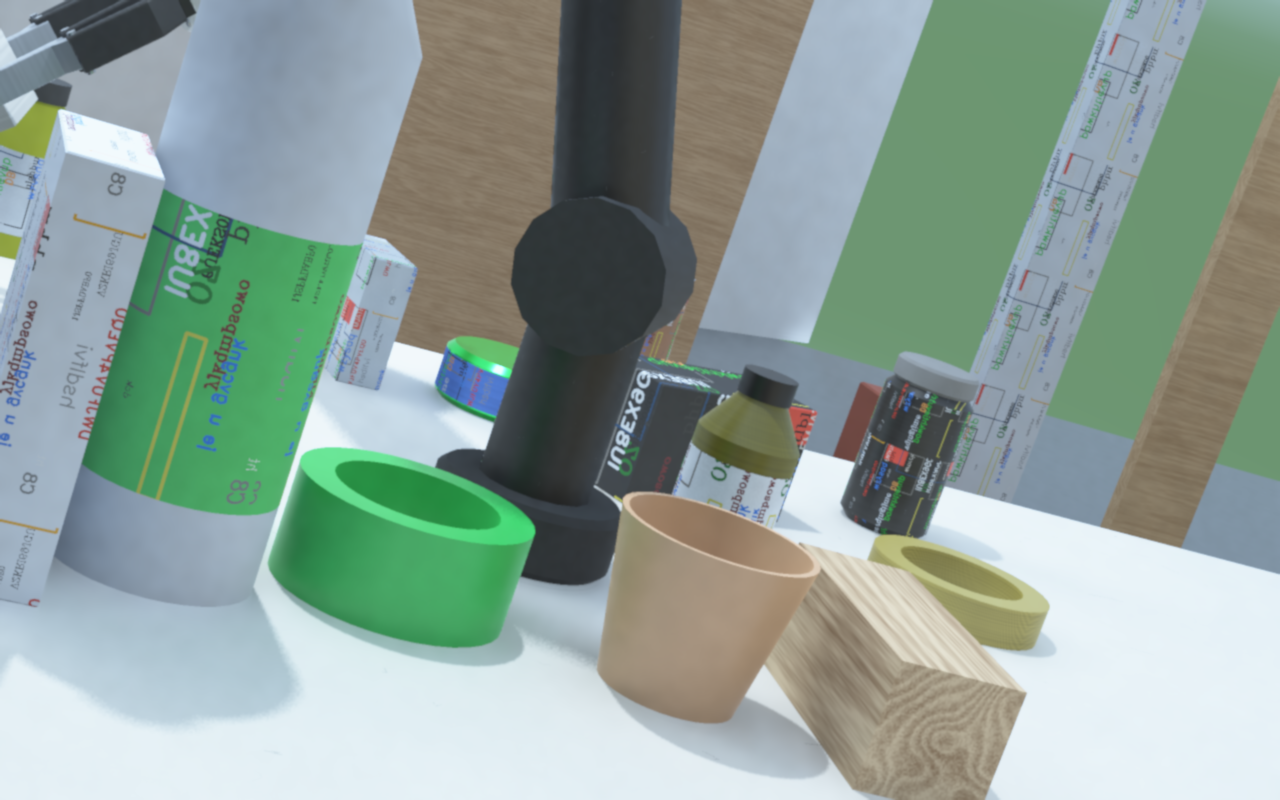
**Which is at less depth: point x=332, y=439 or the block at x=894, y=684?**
The block at x=894, y=684.

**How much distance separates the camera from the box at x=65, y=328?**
~77.3 cm.

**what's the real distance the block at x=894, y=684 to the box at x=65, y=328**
~36.8 cm.

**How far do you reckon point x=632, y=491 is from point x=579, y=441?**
~20.4 cm.

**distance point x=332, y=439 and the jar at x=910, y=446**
~40.2 cm.

